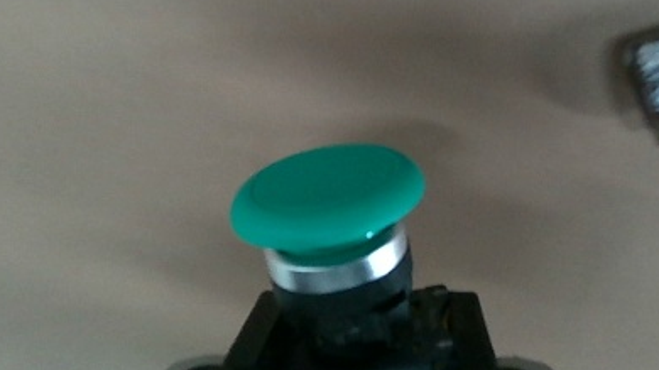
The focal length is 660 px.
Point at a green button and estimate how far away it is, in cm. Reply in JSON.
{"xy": [323, 201], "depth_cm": 13.0}
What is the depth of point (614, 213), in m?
0.201
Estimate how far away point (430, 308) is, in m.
0.145
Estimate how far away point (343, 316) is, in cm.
12.9
